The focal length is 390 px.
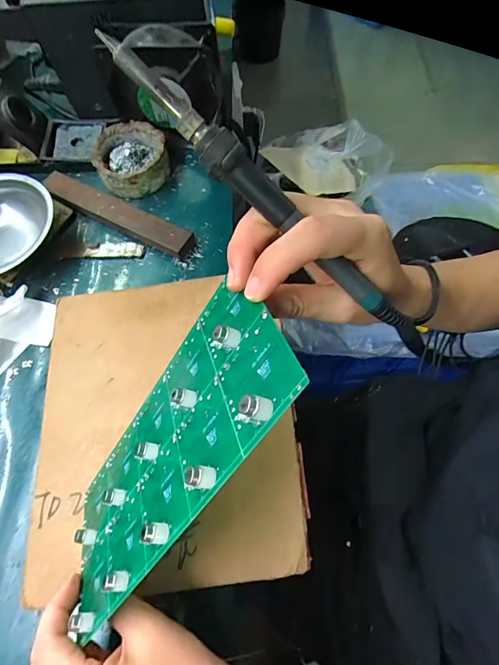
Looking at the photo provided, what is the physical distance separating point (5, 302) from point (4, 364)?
6.2 centimetres

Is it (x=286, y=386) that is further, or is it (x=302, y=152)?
(x=302, y=152)

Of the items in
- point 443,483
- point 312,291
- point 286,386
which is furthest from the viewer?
point 443,483

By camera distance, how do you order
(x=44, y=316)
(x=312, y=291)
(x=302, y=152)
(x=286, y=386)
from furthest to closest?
(x=302, y=152) > (x=44, y=316) > (x=312, y=291) > (x=286, y=386)

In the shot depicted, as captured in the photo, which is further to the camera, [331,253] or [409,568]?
[409,568]

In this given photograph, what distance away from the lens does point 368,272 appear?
8.21 inches

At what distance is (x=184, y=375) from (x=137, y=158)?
34.1 cm

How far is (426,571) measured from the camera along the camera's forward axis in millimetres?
365

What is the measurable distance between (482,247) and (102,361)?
2.503ft

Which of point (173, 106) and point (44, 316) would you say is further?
point (44, 316)

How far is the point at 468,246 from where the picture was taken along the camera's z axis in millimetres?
779

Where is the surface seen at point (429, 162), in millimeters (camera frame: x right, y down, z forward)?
(653, -616, 1425)

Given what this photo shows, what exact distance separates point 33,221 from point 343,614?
56.7 cm

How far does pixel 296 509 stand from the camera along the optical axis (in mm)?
297

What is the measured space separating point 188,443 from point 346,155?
2.371 ft

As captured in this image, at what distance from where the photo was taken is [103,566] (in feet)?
0.782

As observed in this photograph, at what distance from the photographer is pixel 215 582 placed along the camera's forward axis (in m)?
0.281

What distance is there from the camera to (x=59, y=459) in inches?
12.84

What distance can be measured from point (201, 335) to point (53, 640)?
19.1 centimetres

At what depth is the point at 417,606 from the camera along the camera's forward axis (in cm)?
36.7

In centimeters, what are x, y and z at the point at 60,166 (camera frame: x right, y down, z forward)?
(-22.9, -20.2, 47.7)

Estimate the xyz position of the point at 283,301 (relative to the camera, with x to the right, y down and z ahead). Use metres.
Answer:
(0.018, -0.016, 0.207)

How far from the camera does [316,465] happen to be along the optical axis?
507 mm
